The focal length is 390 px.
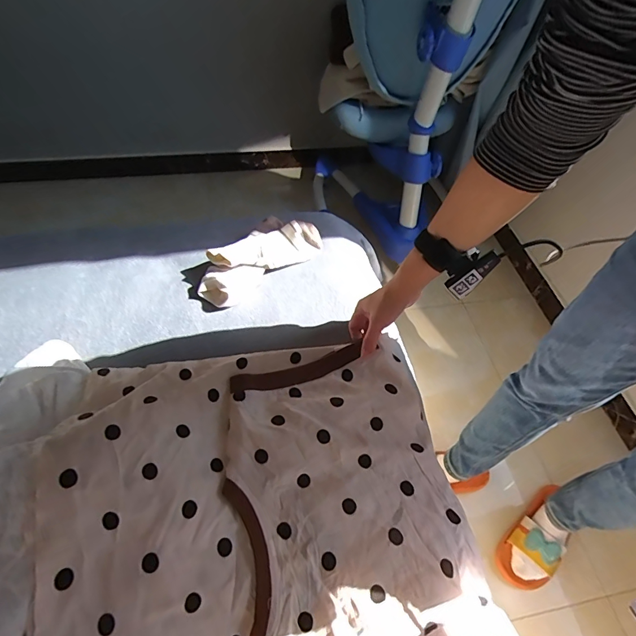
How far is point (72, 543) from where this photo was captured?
36.8 centimetres

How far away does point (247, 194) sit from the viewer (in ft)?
5.317

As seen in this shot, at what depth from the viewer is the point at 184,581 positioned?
0.394 metres

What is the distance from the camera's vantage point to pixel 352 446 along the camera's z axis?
483 millimetres

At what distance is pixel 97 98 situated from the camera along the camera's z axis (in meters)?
1.074

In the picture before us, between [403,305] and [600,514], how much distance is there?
63.5 centimetres

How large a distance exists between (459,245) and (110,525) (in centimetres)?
47.4

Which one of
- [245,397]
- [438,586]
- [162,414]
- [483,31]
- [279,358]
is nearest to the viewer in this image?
[438,586]

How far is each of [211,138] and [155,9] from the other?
2.306 ft

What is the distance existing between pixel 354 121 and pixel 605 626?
135.5 cm

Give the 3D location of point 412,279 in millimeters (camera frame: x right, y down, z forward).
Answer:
(121, -49, 498)

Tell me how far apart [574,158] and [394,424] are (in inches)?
14.02

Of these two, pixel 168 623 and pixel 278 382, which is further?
pixel 278 382

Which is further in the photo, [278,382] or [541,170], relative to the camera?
[278,382]

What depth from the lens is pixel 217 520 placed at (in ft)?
1.399

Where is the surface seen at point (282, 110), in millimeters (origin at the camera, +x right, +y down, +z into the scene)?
(-136, -789, 1480)

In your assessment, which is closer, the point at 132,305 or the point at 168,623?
the point at 168,623

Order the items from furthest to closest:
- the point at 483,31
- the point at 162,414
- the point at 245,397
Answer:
the point at 483,31, the point at 245,397, the point at 162,414

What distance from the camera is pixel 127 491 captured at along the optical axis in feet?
1.315

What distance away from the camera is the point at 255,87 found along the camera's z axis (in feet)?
4.297

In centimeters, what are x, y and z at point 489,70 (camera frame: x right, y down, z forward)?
(46.2, -66.6, 104.9)

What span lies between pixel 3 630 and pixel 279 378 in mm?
354

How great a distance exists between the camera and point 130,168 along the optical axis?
1.599 metres
